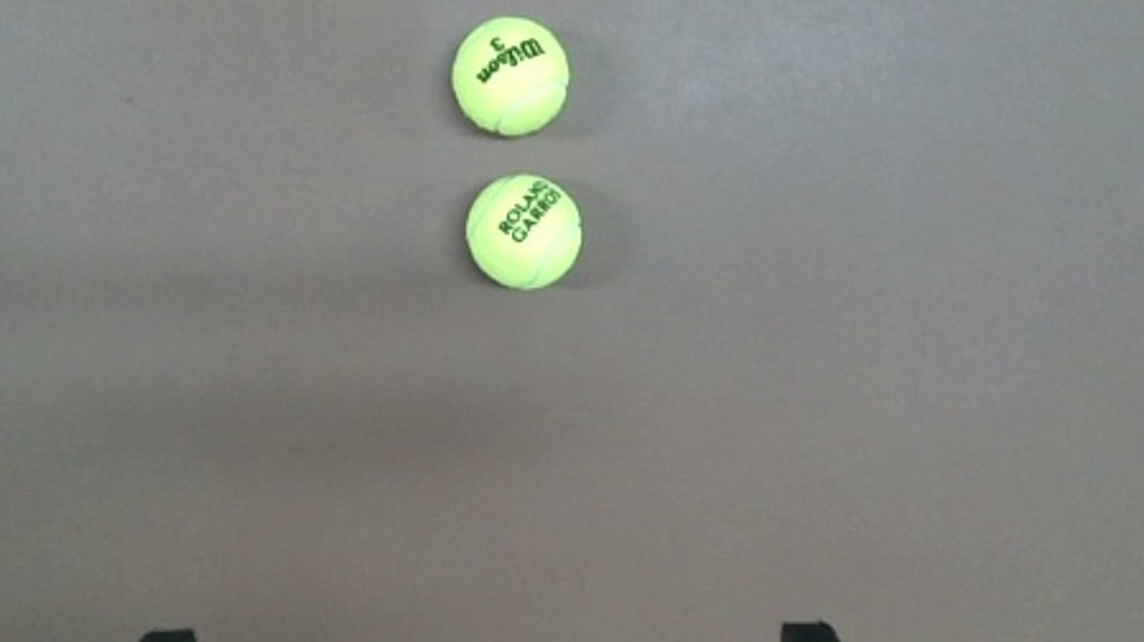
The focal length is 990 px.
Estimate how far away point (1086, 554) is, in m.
0.655
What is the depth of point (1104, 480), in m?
0.647
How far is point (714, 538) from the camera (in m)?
0.659
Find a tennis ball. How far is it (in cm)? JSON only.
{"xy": [508, 62], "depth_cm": 55.9}
